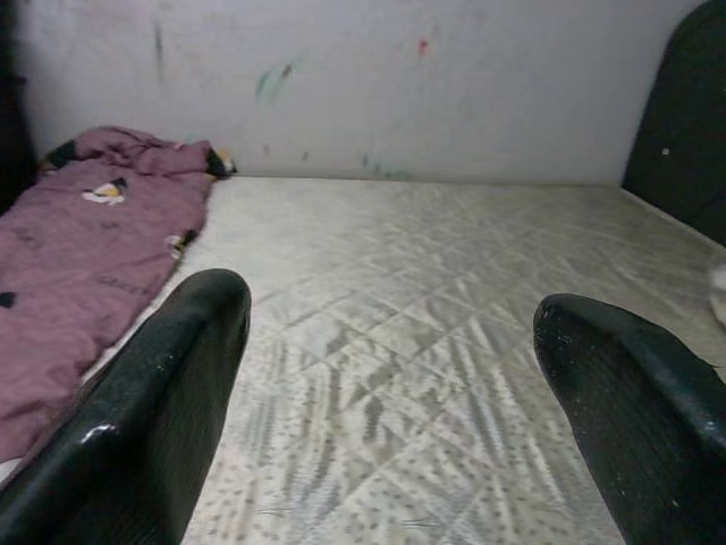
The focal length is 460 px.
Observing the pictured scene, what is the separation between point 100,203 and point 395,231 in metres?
0.669

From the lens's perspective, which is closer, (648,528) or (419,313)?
(648,528)

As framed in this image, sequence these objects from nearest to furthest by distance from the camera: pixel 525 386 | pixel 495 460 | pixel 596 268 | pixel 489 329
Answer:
pixel 495 460
pixel 525 386
pixel 489 329
pixel 596 268

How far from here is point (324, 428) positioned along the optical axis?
55.9cm

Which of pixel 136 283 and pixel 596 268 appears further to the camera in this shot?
pixel 596 268

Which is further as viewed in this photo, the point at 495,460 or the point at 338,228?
the point at 338,228

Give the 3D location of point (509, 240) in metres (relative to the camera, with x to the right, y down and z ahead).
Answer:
(0.340, -0.074, 1.083)

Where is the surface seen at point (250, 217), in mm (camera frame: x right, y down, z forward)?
(-278, -130, 1108)

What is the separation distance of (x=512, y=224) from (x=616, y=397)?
1155 millimetres

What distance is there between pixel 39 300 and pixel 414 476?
0.639 meters

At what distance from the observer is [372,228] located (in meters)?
1.087

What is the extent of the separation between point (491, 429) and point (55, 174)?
1.209m

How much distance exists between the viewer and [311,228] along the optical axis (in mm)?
1068

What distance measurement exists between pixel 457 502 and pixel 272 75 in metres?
1.169

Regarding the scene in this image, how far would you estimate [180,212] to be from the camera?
40.47 inches

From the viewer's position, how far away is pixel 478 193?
4.452 feet

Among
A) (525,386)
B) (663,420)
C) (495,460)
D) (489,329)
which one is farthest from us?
(489,329)

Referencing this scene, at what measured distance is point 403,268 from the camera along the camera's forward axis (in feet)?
3.033

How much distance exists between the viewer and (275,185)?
1.310 meters

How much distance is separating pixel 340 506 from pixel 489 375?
11.51 inches

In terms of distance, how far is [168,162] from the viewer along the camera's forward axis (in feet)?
4.058

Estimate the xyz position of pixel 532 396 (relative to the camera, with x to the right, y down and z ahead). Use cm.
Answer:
(22.8, 17.1, 62.6)

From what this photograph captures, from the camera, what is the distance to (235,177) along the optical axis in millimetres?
1346
